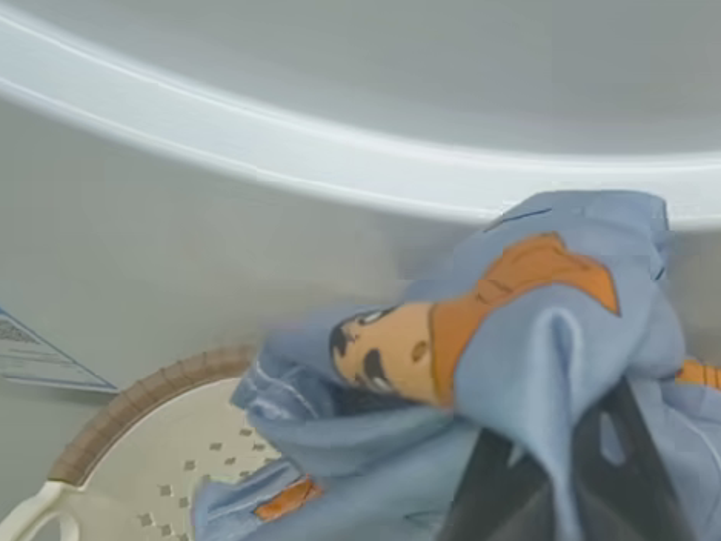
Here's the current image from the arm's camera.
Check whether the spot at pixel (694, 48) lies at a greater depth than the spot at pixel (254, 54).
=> no
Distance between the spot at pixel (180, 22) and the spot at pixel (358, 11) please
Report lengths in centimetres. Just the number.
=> 4.9
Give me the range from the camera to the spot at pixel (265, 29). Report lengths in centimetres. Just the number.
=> 21.0
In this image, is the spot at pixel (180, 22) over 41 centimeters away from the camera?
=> no
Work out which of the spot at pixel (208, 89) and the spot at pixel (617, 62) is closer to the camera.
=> spot at pixel (617, 62)
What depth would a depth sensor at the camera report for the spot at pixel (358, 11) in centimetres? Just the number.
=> 19.7
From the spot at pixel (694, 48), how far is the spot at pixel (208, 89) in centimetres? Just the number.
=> 13.3
